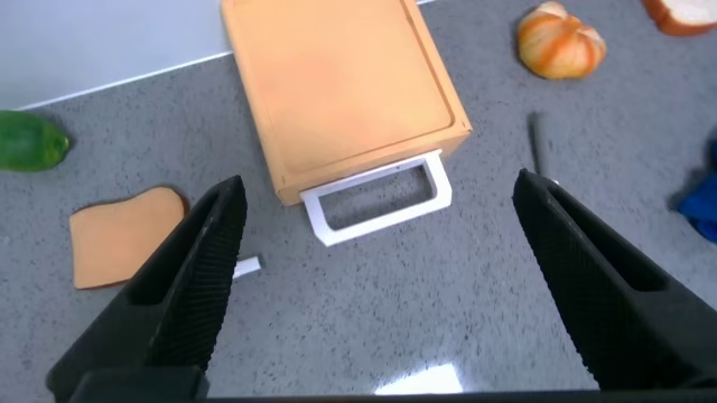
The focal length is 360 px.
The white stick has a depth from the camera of 36.9 cm.
